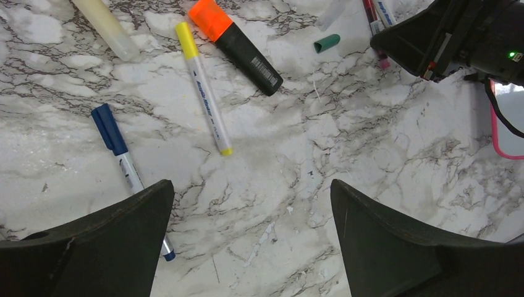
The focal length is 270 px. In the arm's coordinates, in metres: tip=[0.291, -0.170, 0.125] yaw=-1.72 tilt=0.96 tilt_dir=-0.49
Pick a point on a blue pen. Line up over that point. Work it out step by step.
Blue pen: at (117, 148)
Where the gripper would land: (204, 173)
Gap right in the image ≈ -0.070 m
Gap up in the image ≈ 0.023 m
Image right, in the arm's axes = (cos(yaw), sin(yaw)) = (cos(-1.72), sin(-1.72)) = (-0.149, -0.989)
Image up, in the arm's axes = (-sin(yaw), cos(yaw)) = (0.989, -0.149)
Move = gap right * image right + gap up * image up = -0.070 * (-0.149, -0.989) + 0.023 * (0.989, -0.149) = (0.033, 0.066) m
Target = tip + move = (0.291, -0.170) + (0.033, 0.066) = (0.324, -0.104) m
Distance to move = sqrt(0.033^2 + 0.066^2) = 0.074 m
Lined up to begin with (within 0.02 m)? 0.074 >= 0.02, so no
